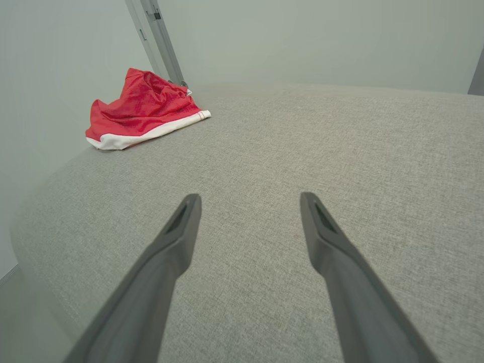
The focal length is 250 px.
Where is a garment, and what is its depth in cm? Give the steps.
Pixel: (141, 109)
Endpoints: (90, 124), (186, 86)
Size in the image = √((186 − 90)² + (124 − 86)²) = 103 px
Real size ≈ 18.9 cm
Depth = focal length × real size / size in the image = 250 × 18.9 / 103 = 45.9 cm
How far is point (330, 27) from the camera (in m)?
0.633
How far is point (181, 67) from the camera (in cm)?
103.5
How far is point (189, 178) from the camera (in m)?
0.297
